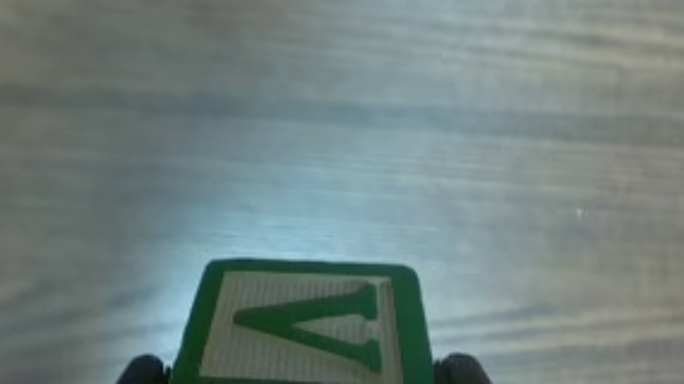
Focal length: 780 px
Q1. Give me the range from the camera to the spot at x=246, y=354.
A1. 87mm.

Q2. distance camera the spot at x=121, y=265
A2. 346mm.

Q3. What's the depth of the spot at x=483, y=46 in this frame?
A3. 318mm.

